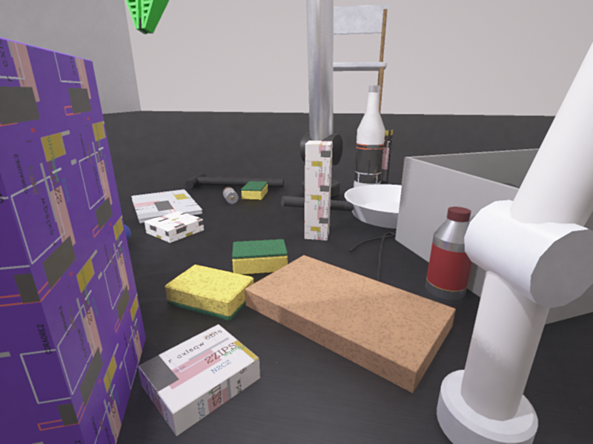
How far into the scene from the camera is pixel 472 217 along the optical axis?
0.51 metres

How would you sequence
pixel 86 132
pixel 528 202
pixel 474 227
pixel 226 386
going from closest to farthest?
pixel 528 202, pixel 474 227, pixel 86 132, pixel 226 386

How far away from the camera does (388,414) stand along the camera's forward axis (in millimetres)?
324

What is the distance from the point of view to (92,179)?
0.29 meters

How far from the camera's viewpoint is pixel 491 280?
25.6cm

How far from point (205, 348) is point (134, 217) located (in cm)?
57.1

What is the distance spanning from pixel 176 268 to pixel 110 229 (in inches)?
10.91

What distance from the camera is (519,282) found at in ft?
0.74

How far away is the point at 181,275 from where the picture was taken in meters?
0.51

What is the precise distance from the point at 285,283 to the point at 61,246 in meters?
0.31

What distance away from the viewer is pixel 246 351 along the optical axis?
0.36 metres

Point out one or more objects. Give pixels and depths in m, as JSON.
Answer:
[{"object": "battery", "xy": [230, 195], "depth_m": 0.919}, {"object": "box", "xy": [356, 317], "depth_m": 0.416}, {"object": "bottle", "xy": [450, 257], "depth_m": 0.480}, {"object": "book", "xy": [164, 204], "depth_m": 0.892}]

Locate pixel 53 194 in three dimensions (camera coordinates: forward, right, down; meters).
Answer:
(0.221, -0.157, -0.018)

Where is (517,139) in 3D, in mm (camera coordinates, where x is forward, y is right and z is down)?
(2194, 1414, -530)

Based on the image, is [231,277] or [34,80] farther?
[231,277]

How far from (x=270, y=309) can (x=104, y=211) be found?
0.777ft

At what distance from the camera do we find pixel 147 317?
1.513ft

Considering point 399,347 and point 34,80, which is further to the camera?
point 399,347
